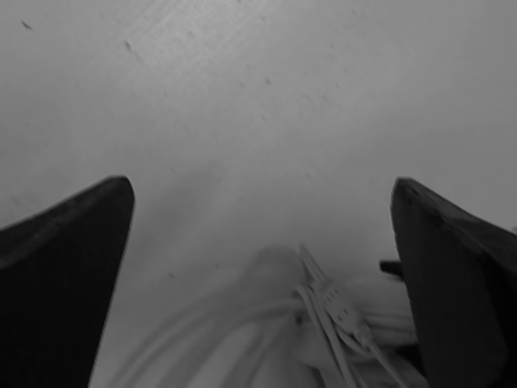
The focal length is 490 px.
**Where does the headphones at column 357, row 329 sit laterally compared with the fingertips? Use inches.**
1.7 in to the right

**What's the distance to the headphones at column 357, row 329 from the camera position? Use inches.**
8.9 in

